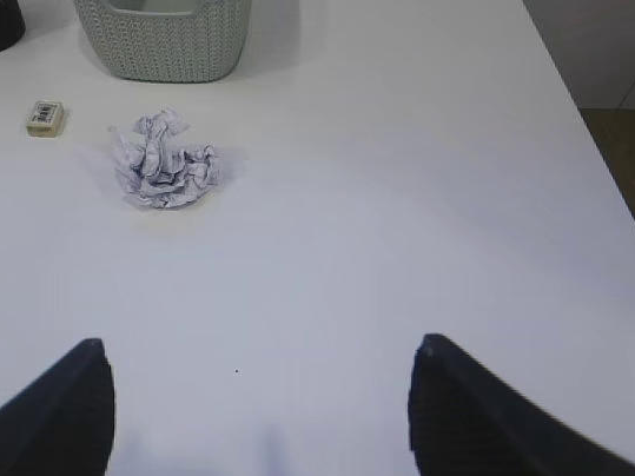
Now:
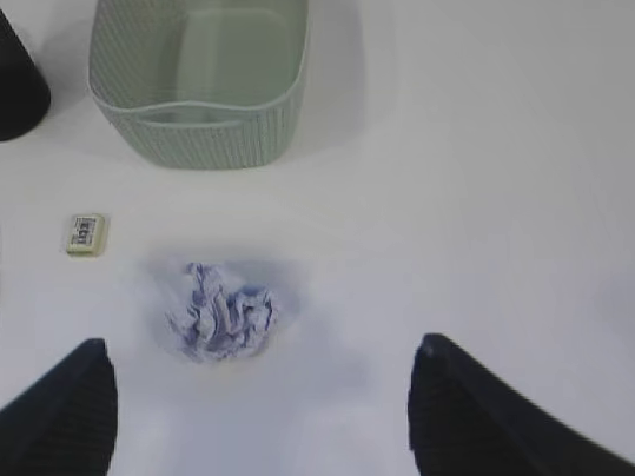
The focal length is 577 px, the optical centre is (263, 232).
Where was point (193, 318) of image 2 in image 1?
[140, 153]
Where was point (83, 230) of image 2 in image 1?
[43, 112]
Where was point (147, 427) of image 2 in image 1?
[90, 256]
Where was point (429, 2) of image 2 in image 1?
out of view
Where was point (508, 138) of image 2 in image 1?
[414, 75]
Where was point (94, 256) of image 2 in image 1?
[53, 136]
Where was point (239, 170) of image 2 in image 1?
[189, 85]
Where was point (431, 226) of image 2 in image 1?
[350, 128]
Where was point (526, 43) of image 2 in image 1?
[429, 19]
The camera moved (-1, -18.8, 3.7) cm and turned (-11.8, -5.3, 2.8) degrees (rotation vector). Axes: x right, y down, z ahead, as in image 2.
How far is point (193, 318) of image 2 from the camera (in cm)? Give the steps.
Match in image 1: (140, 153)
Lens distortion: small
Corrected for the turn = (140, 153) rotated by (11.8, 5.3, -2.8) degrees = (184, 34)
Disparity in y = 34 - 318 = -284 px
Pixels from centre = 34 - 232 = -198 px
Depth = (focal length * move down - pixels from centre * move ahead) / disparity = (577 * (-18.8) - (-198) * 3.7) / (-284) = (-10847.6 - (-732.6)) / (-284) = -10115 / (-284) = 35.6 cm
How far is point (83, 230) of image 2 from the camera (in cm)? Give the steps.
Match in image 1: (43, 112)
Lens distortion: small
Corrected for the turn = (43, 112) rotated by (11.8, 5.3, -2.8) degrees = (82, -3)
Disparity in y = -3 - 230 = -233 px
Pixels from centre = -3 - 232 = -235 px
Depth = (focal length * move down - pixels from centre * move ahead) / disparity = (577 * (-18.8) - (-235) * 3.7) / (-233) = (-10847.6 - (-869.5)) / (-233) = -9978.1 / (-233) = 42.8 cm
